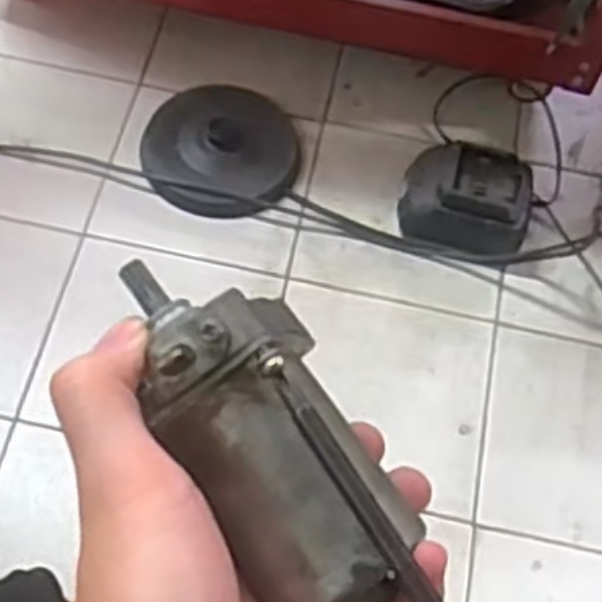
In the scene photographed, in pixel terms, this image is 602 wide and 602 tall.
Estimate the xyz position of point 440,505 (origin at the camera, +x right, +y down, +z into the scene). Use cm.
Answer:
(11.5, 17.0, 82.0)

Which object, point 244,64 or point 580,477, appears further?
point 244,64

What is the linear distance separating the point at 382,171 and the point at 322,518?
2.482 feet

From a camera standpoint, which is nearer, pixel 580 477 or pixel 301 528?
pixel 301 528

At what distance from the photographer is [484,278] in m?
0.939

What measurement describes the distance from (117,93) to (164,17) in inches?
4.61

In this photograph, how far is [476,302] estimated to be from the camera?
0.931 metres

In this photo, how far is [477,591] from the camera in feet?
2.605

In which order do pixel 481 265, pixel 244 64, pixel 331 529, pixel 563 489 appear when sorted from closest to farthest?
pixel 331 529, pixel 563 489, pixel 481 265, pixel 244 64

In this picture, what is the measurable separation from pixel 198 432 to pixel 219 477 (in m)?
0.014

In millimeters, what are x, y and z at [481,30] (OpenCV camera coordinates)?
(176, -265, 988)

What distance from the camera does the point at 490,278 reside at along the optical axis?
0.940m

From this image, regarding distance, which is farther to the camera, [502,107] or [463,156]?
[502,107]

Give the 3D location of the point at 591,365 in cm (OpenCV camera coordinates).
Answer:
(26.0, 5.9, 90.3)

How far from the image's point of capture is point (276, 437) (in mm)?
268

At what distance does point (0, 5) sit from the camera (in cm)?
103.5

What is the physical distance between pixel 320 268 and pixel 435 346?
13.0 centimetres

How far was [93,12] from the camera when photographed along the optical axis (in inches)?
41.52

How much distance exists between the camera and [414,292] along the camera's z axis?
3.060 feet

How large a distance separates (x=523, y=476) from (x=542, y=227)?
248mm

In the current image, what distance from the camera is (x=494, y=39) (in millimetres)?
987

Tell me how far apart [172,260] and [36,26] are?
0.322 m

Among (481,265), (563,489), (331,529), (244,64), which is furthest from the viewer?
(244,64)
